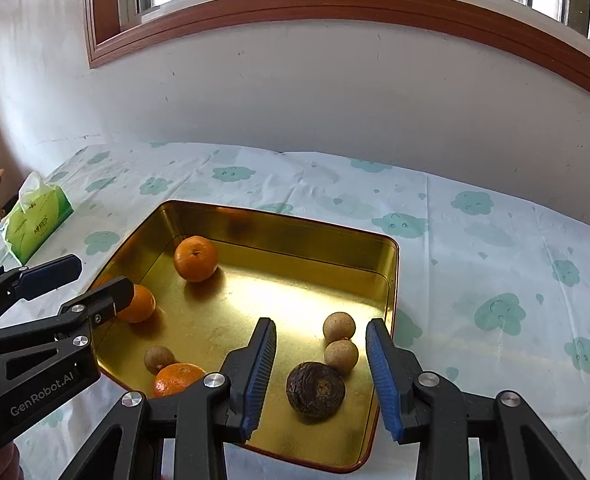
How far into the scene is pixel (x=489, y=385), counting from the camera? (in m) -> about 0.163 m
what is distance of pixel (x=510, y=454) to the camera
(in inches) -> about 1.4 in
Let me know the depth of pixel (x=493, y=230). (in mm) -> about 291 mm
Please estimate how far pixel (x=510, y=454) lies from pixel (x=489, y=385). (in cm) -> about 17.5 cm
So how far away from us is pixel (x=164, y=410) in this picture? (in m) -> about 0.066 m
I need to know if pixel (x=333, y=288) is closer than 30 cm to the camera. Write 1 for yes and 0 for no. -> 1
